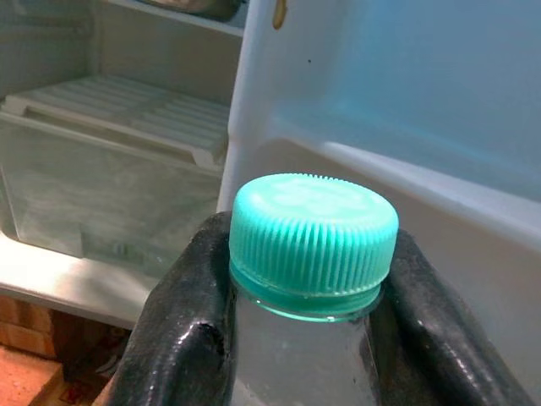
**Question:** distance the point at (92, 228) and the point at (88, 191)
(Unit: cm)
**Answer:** It's about 6.9 cm.

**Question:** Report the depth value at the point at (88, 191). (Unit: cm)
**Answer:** Maybe 51.3 cm.

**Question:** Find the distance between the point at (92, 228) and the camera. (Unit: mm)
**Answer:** Somewhere near 548 mm.

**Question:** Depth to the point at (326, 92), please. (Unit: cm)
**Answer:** The camera is 21.3 cm from the point at (326, 92).

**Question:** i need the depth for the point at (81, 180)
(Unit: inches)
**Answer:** About 19.9 in from the camera.

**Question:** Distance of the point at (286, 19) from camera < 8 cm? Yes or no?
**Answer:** no

